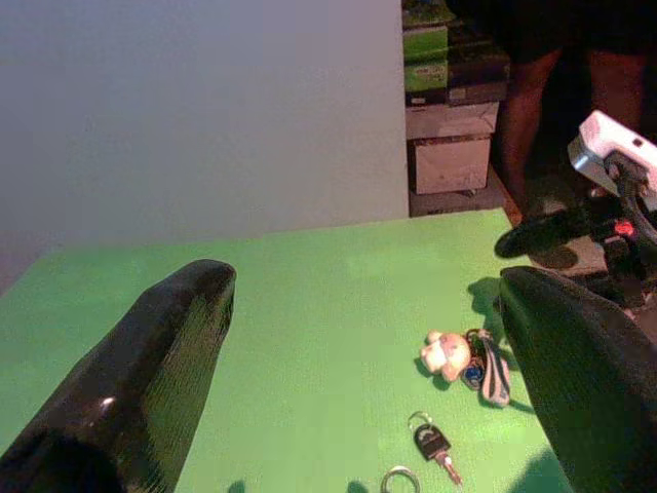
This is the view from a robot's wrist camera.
Taking depth into account, the spot at <221, 298> and the spot at <39, 51> are 0.450 m apart.
Depth comparison of the spot at <221, 298> and the spot at <535, 457>: the farther is the spot at <535, 457>.
In this image, the spot at <39, 51> is behind the spot at <641, 283> by roughly 0.151 m.
The spot at <481, 60> is at a depth of 0.893 m.
From the lens, the spot at <453, 425> is about 0.292 m away.
